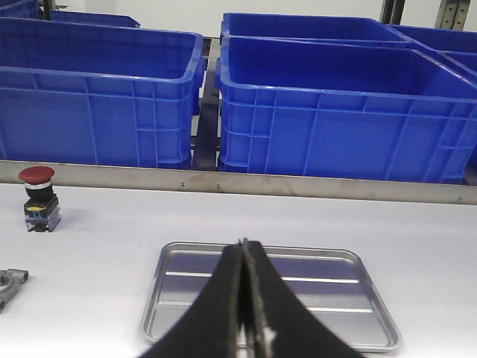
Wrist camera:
Robot: what's my move to the tray at <179, 288> in my own frame, on all axes?

left by 6.4 centimetres; down by 18.1 centimetres; forward by 22.2 centimetres

